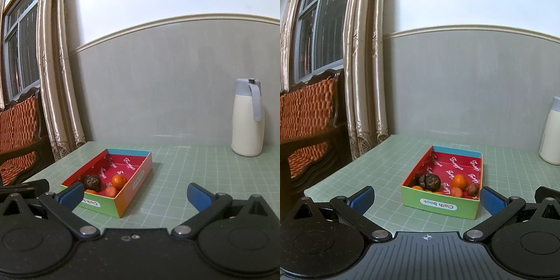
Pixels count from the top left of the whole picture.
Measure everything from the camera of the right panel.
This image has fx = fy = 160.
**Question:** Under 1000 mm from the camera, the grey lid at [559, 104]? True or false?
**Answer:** true

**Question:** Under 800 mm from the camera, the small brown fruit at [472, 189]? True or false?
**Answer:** true

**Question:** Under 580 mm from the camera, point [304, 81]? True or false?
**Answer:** false

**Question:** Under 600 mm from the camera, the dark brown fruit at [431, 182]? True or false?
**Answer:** true

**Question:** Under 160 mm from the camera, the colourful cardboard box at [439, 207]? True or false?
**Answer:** false

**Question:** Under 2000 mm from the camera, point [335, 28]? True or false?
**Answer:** true

